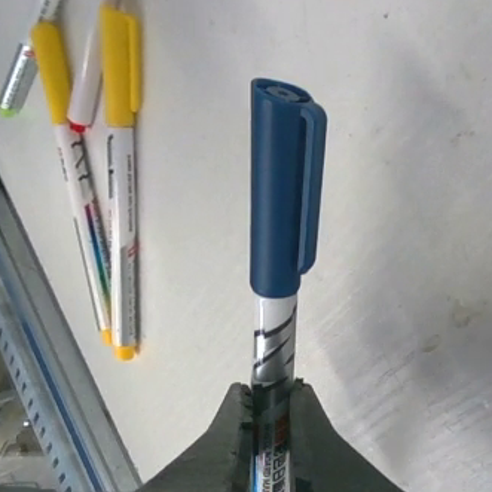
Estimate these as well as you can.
the stubby blue pen cap at <289, 122> est. width: 1.3 centimetres
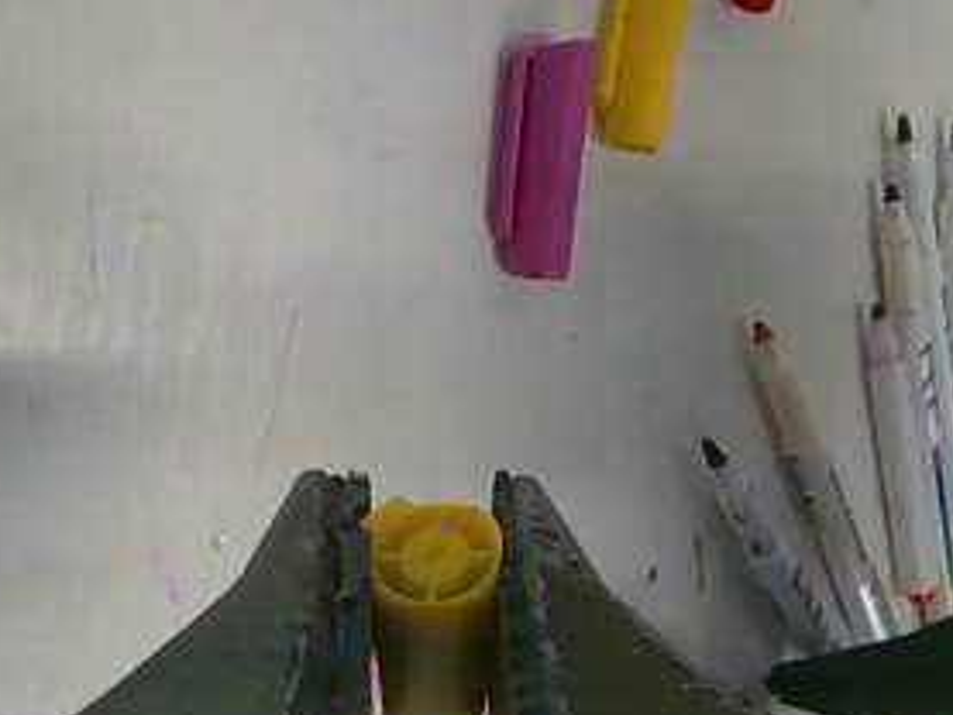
the purple cap at <552, 77> est. width: 1.4 centimetres
